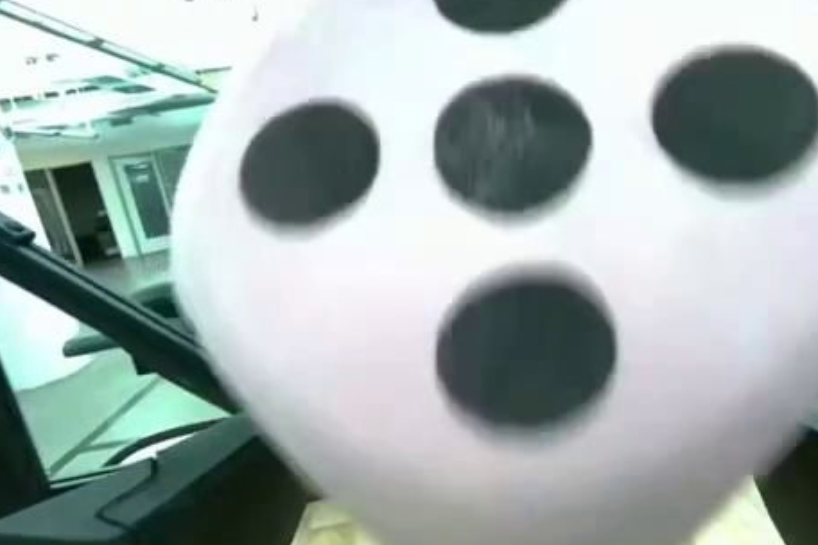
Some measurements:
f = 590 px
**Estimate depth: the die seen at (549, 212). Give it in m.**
0.062

